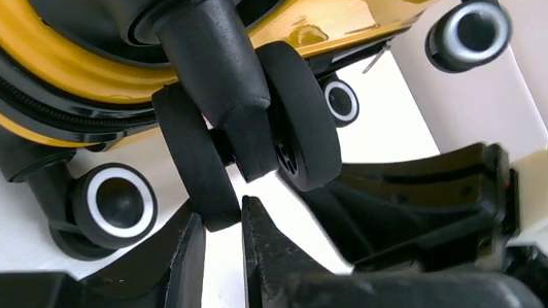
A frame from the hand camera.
<question>Need the black wheel at 196,156's length. (in centimetres)</question>
<answer>4.7cm</answer>
<question>Give your best guess for how wide the black wheel at 196,156 is. (in centimetres)</question>
<answer>1.3cm</answer>
